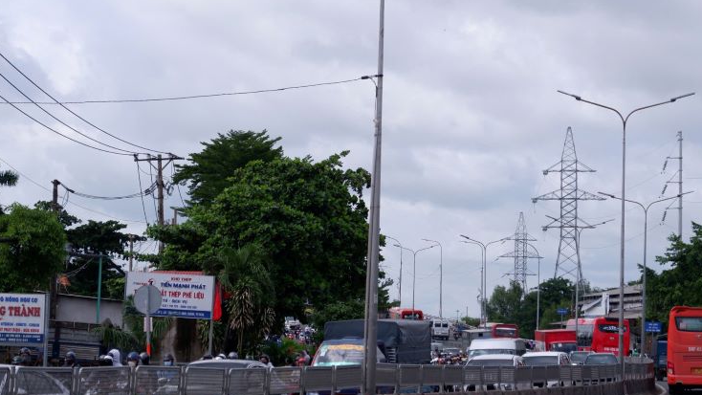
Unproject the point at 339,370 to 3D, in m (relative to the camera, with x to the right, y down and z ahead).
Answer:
(-0.22, 3.17, 20.12)

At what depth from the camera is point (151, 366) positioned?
15.0 meters

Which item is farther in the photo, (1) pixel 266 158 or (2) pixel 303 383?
(1) pixel 266 158

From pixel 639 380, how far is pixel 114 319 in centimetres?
2537

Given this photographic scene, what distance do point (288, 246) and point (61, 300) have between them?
13164 mm

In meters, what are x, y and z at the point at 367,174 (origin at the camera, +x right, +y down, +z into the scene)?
(0.78, -1.07, 51.18)

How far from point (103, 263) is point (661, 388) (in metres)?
42.6

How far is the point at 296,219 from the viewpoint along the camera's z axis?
154ft

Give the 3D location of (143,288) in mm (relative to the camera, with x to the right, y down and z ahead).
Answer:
(-3868, 1698, 20483)

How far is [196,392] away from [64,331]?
111 ft

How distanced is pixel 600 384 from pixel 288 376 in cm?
1947

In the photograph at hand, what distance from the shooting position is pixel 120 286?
2184 inches

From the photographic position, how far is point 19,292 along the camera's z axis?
3838cm

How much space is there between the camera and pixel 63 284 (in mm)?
67157

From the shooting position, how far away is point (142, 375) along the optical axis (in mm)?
14706

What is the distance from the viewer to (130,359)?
23.3 m

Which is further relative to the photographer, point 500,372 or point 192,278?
point 192,278

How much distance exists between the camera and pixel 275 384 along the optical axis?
1786cm

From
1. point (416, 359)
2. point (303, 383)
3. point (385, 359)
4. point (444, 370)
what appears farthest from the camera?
point (416, 359)

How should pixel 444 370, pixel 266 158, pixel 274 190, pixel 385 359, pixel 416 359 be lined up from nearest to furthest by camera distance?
pixel 444 370 → pixel 385 359 → pixel 416 359 → pixel 274 190 → pixel 266 158

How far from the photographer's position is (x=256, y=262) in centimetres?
4069

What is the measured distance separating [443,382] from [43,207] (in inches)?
1557

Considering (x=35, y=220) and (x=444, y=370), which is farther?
(x=35, y=220)
